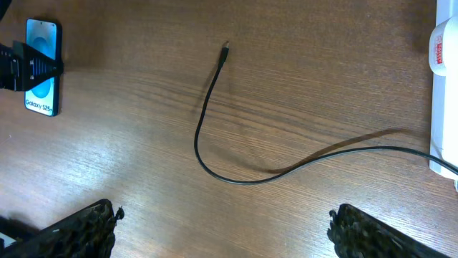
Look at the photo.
Of the charger @ (196, 141) and the socket @ (444, 94), how many sit further right in the photo than the socket @ (444, 94): none or one?
Answer:
None
Advising a photographer using on-camera flash on two matching objects: which risks being overexposed, the charger @ (196, 141) or the socket @ (444, 94)?
Answer:
The socket
Cutting away the image from the bottom up, is the charger @ (196, 141) gone before the socket @ (444, 94)?
Answer:
Yes
Relative to the charger @ (196, 141), does the socket @ (444, 94) belong to the background or the foreground of the shot?
Answer:
The foreground
An arm moving in from the image's left side grabs the first object it reaches horizontally. Which is it, the charger @ (196, 141) or the socket @ (444, 94)?
Answer:
The charger
If this photo were flipped upside down, would the charger @ (196, 141) appear above the socket @ (444, 94)?
Answer:
Yes
